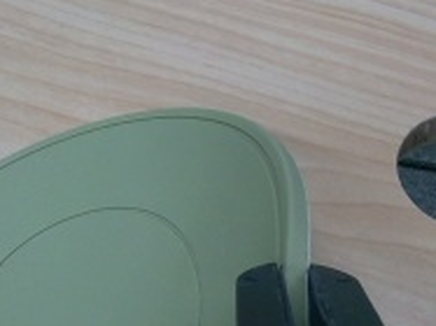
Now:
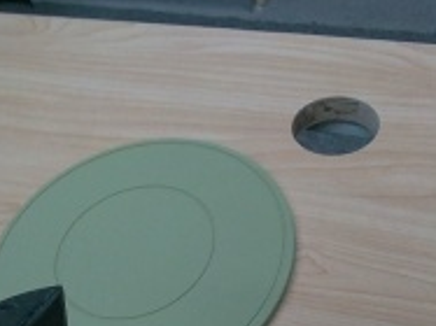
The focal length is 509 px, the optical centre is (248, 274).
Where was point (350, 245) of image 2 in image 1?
out of view
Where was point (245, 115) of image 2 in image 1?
[322, 122]
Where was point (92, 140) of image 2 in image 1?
[69, 126]
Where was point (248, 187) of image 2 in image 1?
hidden
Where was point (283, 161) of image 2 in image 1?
[379, 225]
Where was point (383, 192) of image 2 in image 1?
out of view
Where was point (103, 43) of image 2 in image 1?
out of view
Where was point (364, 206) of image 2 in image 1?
out of view
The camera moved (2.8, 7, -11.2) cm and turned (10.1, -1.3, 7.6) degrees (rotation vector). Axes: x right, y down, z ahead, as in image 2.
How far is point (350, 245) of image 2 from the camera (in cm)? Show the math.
Match in image 1: out of view, so can't triangulate
Estimated depth ≈ 24.5 cm
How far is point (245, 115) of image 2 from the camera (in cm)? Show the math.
Match in image 1: (322, 122)
Lens distortion: small
With the camera's turn undone = (322, 122) rotated by (-10.1, 1.3, -7.6) degrees = (317, 206)
Disparity in y = 206 − 115 = 91 px
Pixels from centre = 206 − 274 = -68 px
Depth = (focal length × move down − pixels from centre × move ahead) / disparity = (509 × 7 − (-68) × (-11.2)) / 91 = (3563 − 761.6) / 91 = 2801.4 / 91 = 30.8 cm
